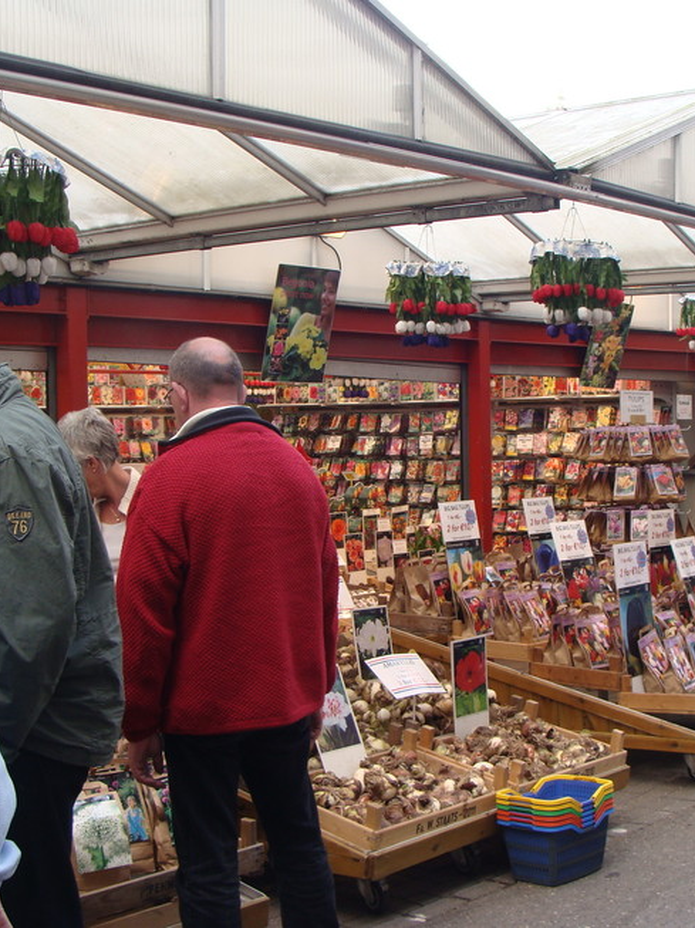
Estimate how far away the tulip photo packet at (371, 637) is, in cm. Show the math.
Endpoints: (364, 608), (373, 676)
Physical size ≈ 31.0 cm
Apparent size = sqrt((373 - 364)^2 + (676 - 608)^2) = 69 px
Focal length ≈ 1150 px
Depth = focal length * physical size / apparent size = 1150 * 31.0 / 69 = 516.7 cm
